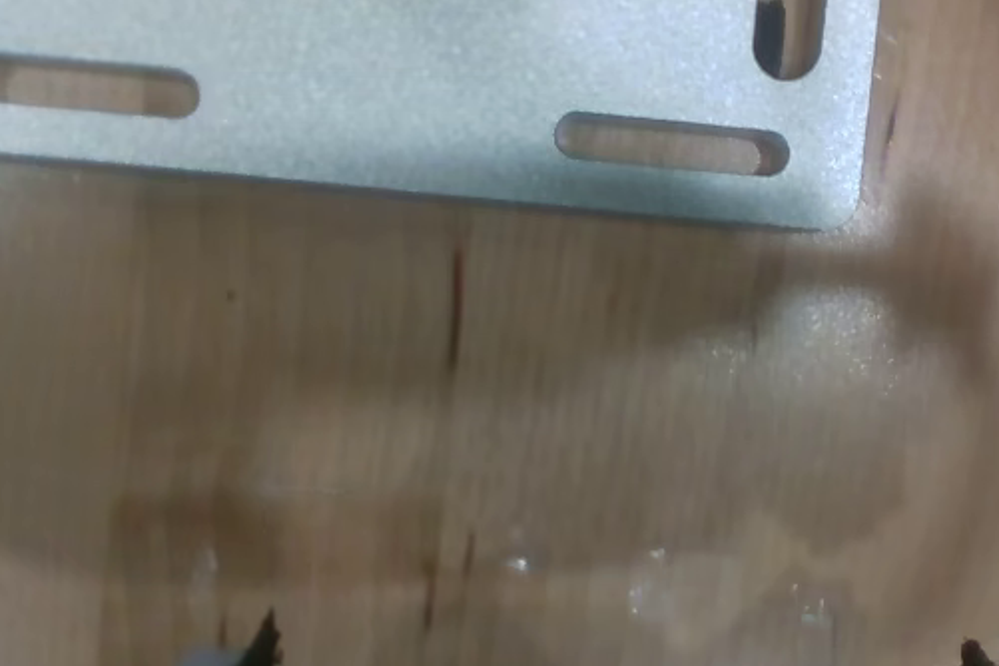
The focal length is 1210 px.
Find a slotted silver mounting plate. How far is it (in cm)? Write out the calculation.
Pixel: (403, 70)
Edges: (76, 61), (872, 61)
Size in pixels = 872 - 76 = 796 px
True size ≈ 10.3 cm
Distance from the camera = focal length × true size / size in pixels = 1210 × 10.3 / 796 = 15.7 cm
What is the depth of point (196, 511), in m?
0.167
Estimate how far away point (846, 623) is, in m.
0.178
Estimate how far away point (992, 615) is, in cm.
18.1
